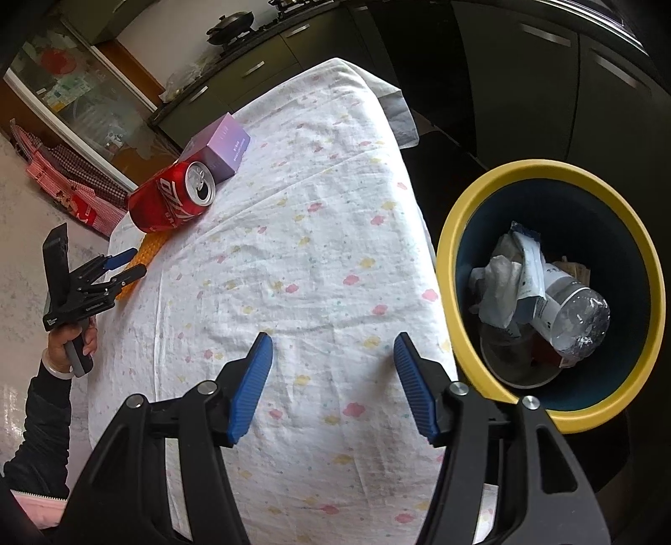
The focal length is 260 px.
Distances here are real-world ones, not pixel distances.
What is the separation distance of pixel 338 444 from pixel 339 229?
0.447ft

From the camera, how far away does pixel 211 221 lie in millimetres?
256

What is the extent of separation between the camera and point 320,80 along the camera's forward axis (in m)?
0.29

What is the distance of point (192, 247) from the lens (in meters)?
0.26

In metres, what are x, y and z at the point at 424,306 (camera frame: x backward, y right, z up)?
(-0.130, 0.049, -0.017)

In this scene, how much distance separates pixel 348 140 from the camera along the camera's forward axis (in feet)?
0.70

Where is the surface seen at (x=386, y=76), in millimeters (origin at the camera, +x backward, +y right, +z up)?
(-1124, 304, 1131)

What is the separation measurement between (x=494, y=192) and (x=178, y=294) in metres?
0.32

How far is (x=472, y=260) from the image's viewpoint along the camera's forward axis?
8.99 inches

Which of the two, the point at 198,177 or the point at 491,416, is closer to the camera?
the point at 491,416

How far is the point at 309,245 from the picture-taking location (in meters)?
0.18

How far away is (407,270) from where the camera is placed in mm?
143

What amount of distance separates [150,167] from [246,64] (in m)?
0.76

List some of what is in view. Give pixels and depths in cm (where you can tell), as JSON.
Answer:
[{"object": "crushed plastic bottle", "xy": [575, 315]}, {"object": "yellow-rimmed bin", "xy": [474, 201], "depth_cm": 19.1}]

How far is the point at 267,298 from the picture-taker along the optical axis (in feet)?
0.58

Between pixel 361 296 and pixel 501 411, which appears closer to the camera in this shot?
pixel 501 411

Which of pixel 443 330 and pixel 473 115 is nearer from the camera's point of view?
pixel 443 330

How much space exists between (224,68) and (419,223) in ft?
4.98
